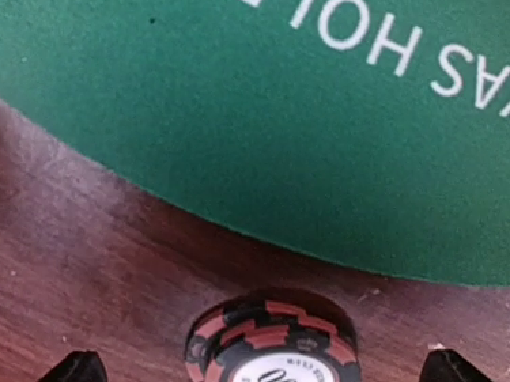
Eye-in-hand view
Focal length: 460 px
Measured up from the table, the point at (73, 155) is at 0 centimetres.
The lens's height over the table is 9 centimetres.
